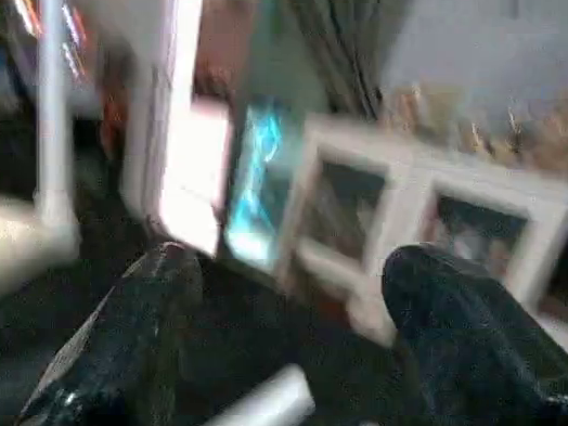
Operator: How long would a straight line from the point at (76, 262) to the point at (63, 231) be?
A. 4.5 centimetres B. 7.9 centimetres
Robot: B
Operator: What is the distance between the camera and the point at (528, 294)?
A. 187.8 centimetres B. 100.6 centimetres
Robot: B
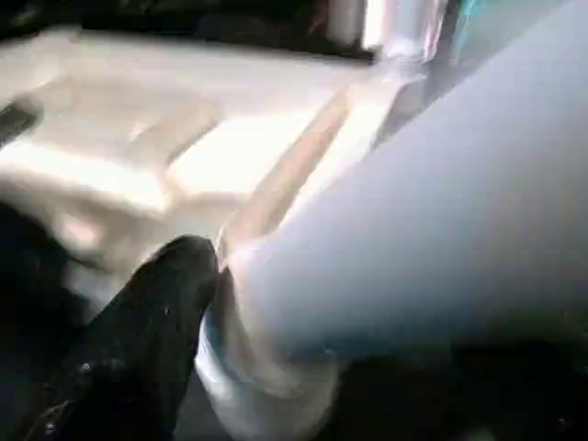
Operator: What is the distance between the camera and the point at (69, 420)?
A. 15.4 centimetres B. 5.2 centimetres C. 9.0 centimetres
Robot: B
